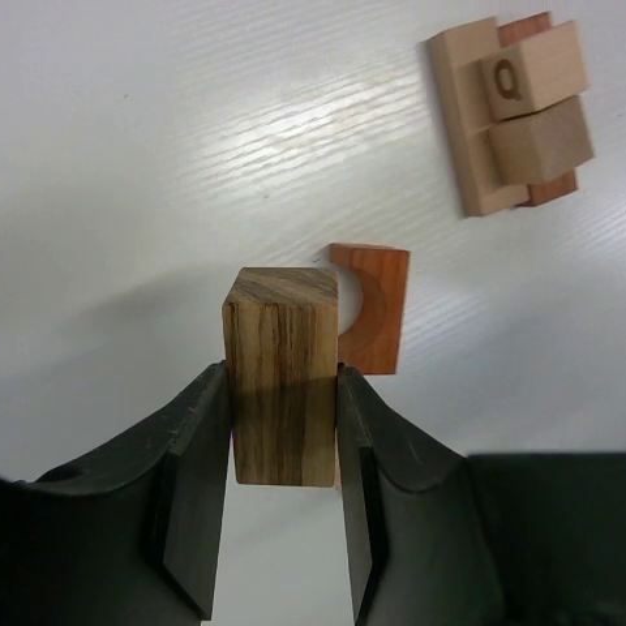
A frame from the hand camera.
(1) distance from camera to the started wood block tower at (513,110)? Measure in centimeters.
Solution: 23.3 centimeters
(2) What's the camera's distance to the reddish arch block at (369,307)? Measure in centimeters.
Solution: 25.0 centimeters
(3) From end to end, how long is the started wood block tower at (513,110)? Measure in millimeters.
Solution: 87 millimeters
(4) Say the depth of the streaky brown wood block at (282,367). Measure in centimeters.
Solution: 13.4 centimeters
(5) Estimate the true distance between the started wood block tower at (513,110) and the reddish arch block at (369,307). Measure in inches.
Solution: 4.4 inches
